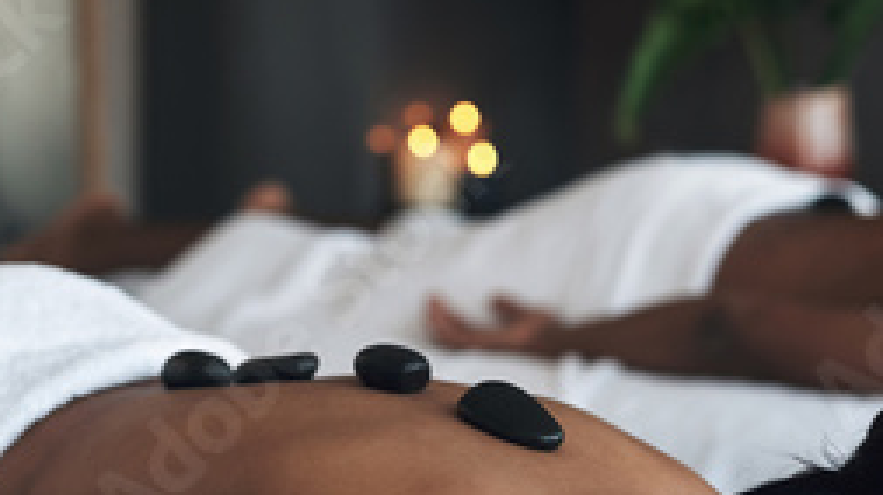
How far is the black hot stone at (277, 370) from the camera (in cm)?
125.2
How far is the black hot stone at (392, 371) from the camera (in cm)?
120.1
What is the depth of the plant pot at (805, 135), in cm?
321.1
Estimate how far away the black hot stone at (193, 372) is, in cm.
125.7
